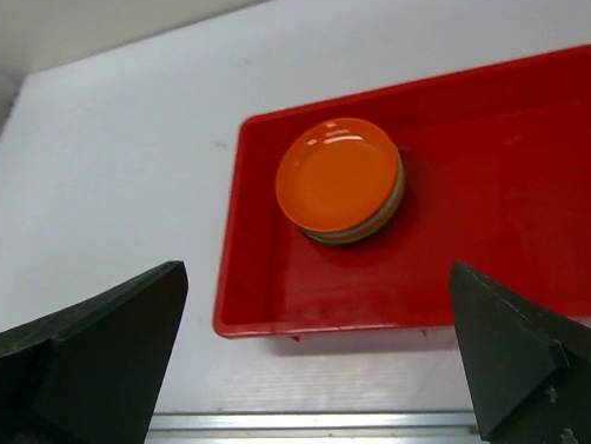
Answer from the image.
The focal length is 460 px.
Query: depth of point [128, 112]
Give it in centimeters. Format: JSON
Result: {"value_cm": 85.7}
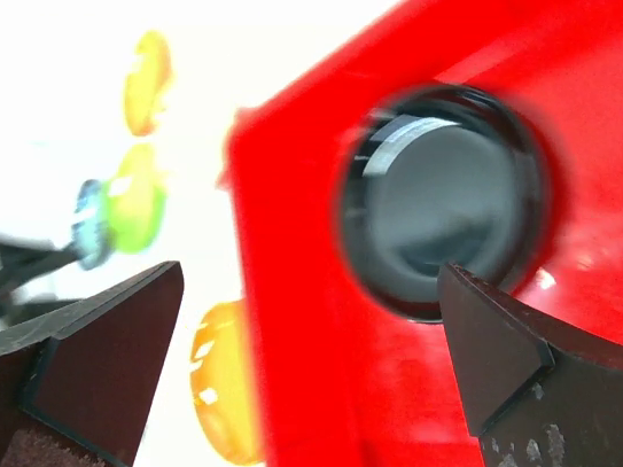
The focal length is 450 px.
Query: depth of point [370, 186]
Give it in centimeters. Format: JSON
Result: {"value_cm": 30.9}
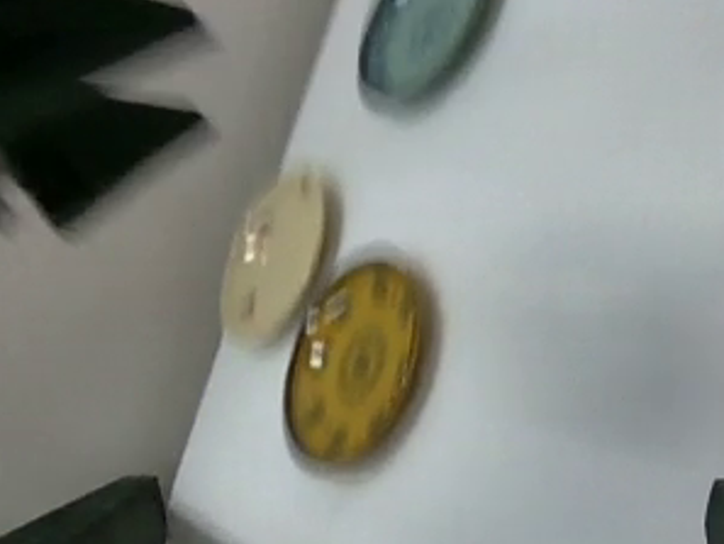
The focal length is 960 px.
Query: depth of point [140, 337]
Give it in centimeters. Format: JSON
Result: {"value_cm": 88.1}
